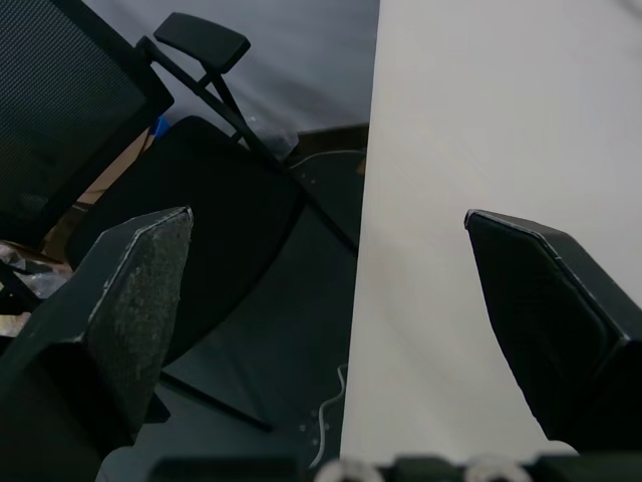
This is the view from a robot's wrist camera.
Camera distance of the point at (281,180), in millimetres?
790 mm
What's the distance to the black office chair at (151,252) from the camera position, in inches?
3.0 in
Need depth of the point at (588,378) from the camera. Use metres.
0.062 m
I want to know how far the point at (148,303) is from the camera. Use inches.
2.9 in
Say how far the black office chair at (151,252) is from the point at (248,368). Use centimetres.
109.1 cm
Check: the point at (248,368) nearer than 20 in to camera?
no
